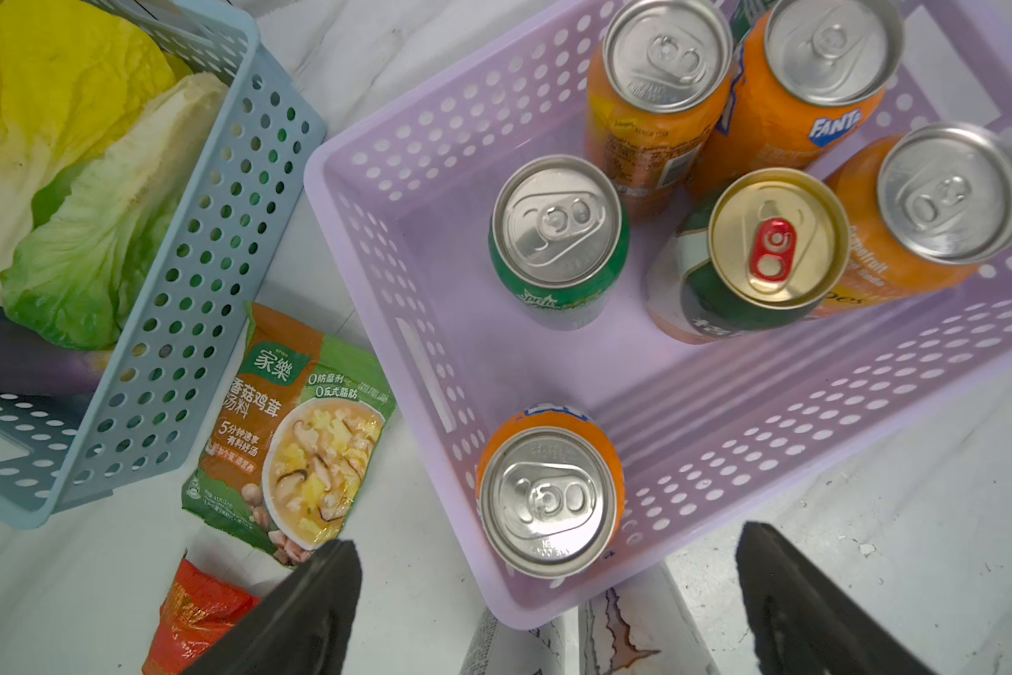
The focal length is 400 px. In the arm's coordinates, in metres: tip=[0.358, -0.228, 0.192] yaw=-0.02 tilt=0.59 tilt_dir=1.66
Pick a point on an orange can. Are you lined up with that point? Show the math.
Orange can: at (550, 498)
Spot straight below the gripper: (537, 482)
Error right in the image: about 0.005 m
Error up in the image: about -0.006 m
Image right, in the arm's axes = (cos(yaw), sin(yaw)) = (cos(-0.02), sin(-0.02)) = (1.000, -0.020)
Image up, in the arm's axes = (-sin(yaw), cos(yaw)) = (0.020, 1.000)
Move = error right * image right + error up * image up = 0.005 * (1.000, -0.020) + (-0.006) * (0.020, 1.000) = (0.005, -0.006) m
New position = tip + move = (0.358, -0.228) + (0.005, -0.006) = (0.363, -0.234) m
Distance to move = sqrt(0.005^2 + (-0.006)^2) = 0.008 m
Lined up (within 0.02 m)? 0.008 < 0.02, so yes
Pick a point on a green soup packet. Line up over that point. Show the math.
Green soup packet: at (292, 429)
Spot straight below the gripper: (537, 482)
Error right in the image: about -0.176 m
Error up in the image: about 0.005 m
Image right, in the arm's axes = (cos(yaw), sin(yaw)) = (cos(-0.02), sin(-0.02)) = (1.000, -0.020)
Image up, in the arm's axes = (-sin(yaw), cos(yaw)) = (0.020, 1.000)
Move = error right * image right + error up * image up = -0.176 * (1.000, -0.020) + 0.005 * (0.020, 1.000) = (-0.176, 0.009) m
New position = tip + move = (0.358, -0.228) + (-0.176, 0.009) = (0.182, -0.219) m
Distance to move = sqrt((-0.176)^2 + 0.009^2) = 0.176 m
Lined up to begin with (within 0.02 m)? 0.176 >= 0.02, so no
